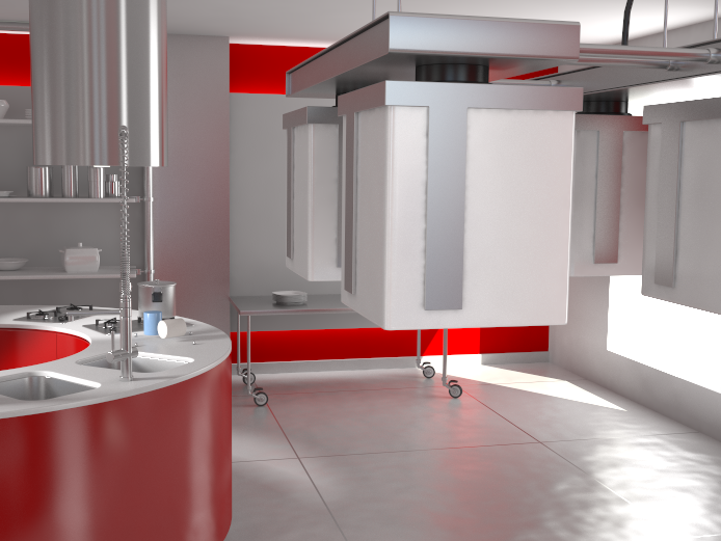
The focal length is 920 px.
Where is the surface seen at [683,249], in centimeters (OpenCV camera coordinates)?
(19, -1, 55)

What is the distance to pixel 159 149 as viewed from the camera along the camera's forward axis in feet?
14.6

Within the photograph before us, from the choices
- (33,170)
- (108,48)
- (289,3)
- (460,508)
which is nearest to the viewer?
(108,48)

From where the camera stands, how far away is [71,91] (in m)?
4.20

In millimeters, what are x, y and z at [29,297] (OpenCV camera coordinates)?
(-2387, 195, 6643)

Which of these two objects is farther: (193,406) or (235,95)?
(235,95)

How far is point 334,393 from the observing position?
22.4 ft

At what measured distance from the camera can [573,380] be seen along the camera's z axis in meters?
7.32

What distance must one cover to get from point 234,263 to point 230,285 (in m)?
0.17

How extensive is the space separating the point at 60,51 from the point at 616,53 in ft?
13.4

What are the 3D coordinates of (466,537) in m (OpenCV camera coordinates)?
(0.48, 1.21, 4.17)

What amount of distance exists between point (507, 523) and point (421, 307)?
4110 mm

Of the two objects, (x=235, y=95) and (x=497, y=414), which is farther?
(x=235, y=95)

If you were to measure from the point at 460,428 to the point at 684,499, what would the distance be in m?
1.60

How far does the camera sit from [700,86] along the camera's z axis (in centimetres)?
59

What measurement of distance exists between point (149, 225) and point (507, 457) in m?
2.94

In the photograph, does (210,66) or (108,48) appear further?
(210,66)

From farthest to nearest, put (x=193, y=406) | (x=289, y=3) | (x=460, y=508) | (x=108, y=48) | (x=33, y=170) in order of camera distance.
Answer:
(x=33, y=170)
(x=289, y=3)
(x=460, y=508)
(x=108, y=48)
(x=193, y=406)

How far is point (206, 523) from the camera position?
12.0 ft

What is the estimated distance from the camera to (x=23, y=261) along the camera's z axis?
6.31 meters

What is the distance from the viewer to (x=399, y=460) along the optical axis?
5.26m

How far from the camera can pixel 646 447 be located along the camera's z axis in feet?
18.3

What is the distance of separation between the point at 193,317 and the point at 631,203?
6.35m
